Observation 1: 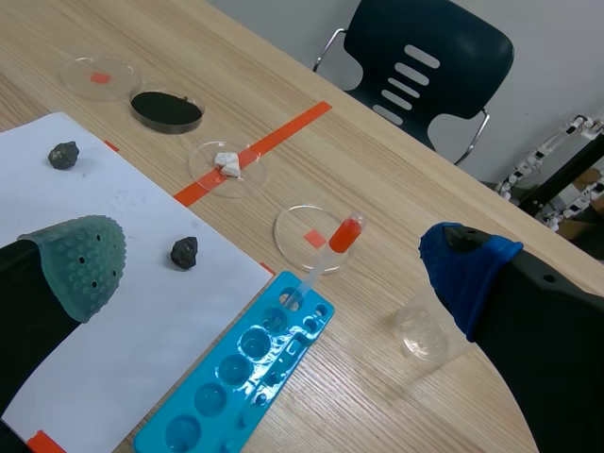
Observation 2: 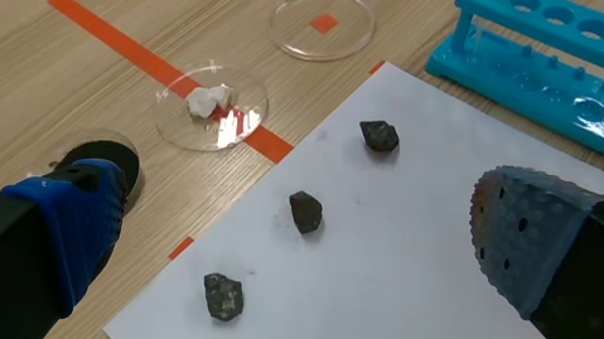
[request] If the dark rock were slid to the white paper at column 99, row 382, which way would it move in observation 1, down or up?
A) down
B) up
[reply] A) down
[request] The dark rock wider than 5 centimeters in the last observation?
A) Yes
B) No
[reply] B) No
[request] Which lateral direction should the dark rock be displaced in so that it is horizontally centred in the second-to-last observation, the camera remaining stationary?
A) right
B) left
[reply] A) right
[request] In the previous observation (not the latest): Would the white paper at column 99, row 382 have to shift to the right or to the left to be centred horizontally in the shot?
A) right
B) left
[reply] A) right
